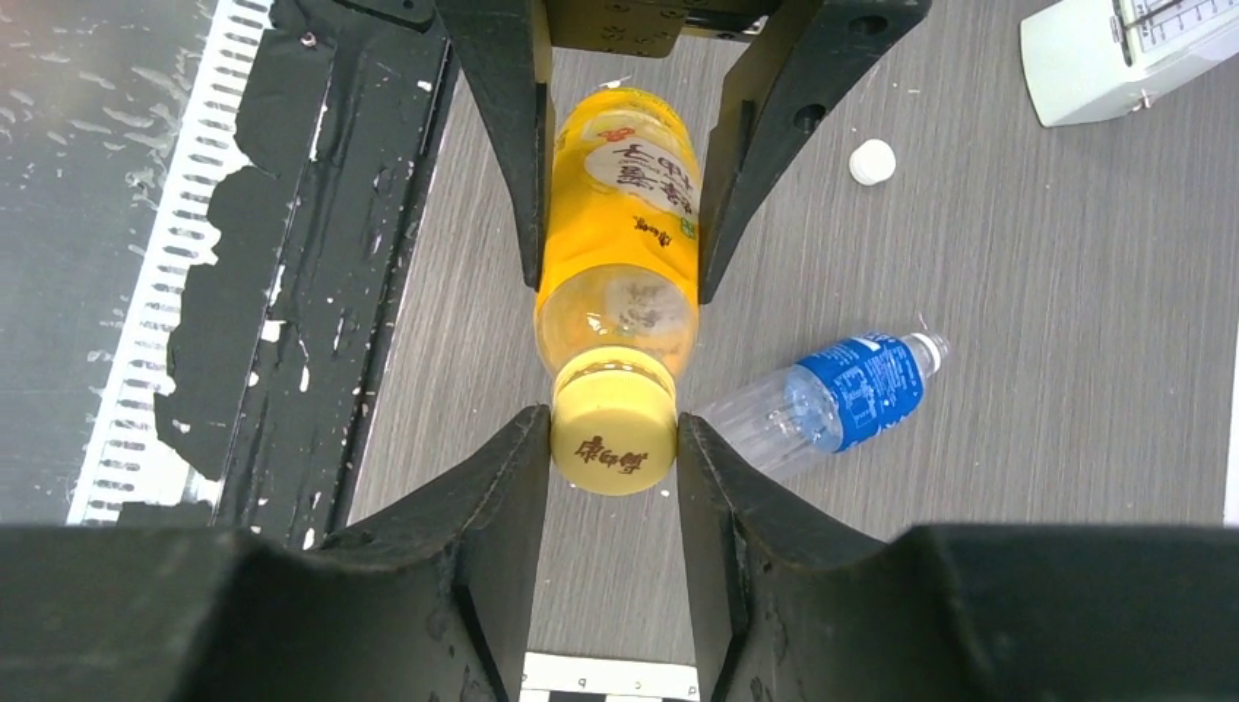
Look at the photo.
> In which direction, leftward or rightward from the camera, would a sideways sweep of the yellow cap seen at (612, 401) bring it into contact with the white cap seen at (871, 164)?
rightward
> Assuming the white cap seen at (871, 164) and the yellow juice bottle seen at (617, 293) were identical in real size, which would cover more pixels, the white cap seen at (871, 164) or the yellow juice bottle seen at (617, 293)?
the yellow juice bottle
> So that the arms' paths don't cross, which object should the right-hand arm in the image handle, the white cap seen at (871, 164) or the yellow juice bottle seen at (617, 293)?
the white cap
> Pulling a blind down over this picture from the top, which disappears first: the white cap seen at (871, 164) or the yellow juice bottle seen at (617, 293)?
the white cap
> If a depth cutoff kept only the closer of the white cap seen at (871, 164) and the yellow juice bottle seen at (617, 293), would the white cap seen at (871, 164) be kept?
no
